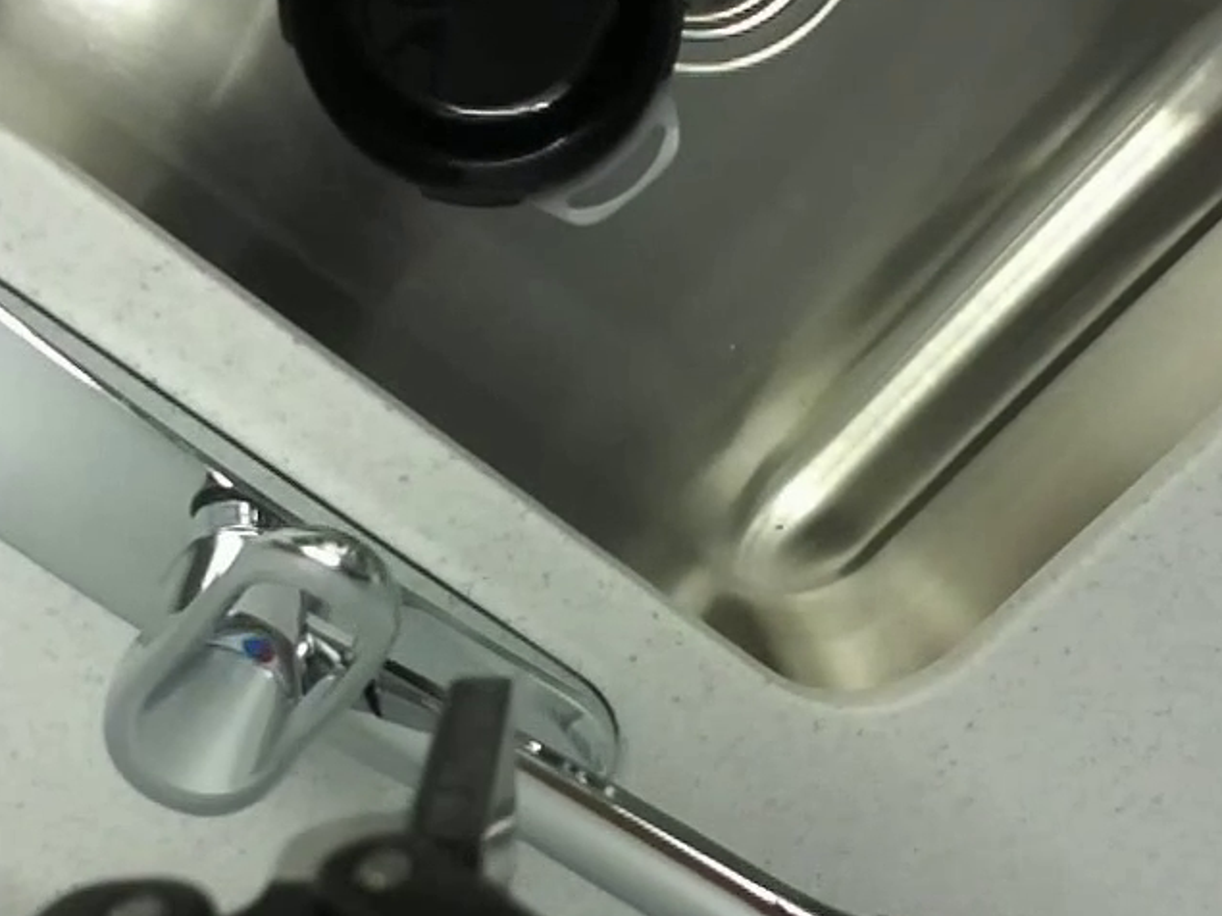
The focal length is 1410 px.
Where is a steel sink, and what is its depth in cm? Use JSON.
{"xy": [916, 197], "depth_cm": 52.4}
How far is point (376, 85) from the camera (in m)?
0.43
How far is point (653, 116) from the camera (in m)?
0.43
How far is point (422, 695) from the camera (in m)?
0.39
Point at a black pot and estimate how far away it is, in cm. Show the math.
Position in the image: (482, 0)
Endpoints: (281, 27), (680, 27)
Apparent size = 680 - 281 = 399 px
Physical size ~ 11.6 cm
Distance = focal length * physical size / apparent size = 1410 * 11.6 / 399 = 41.0 cm
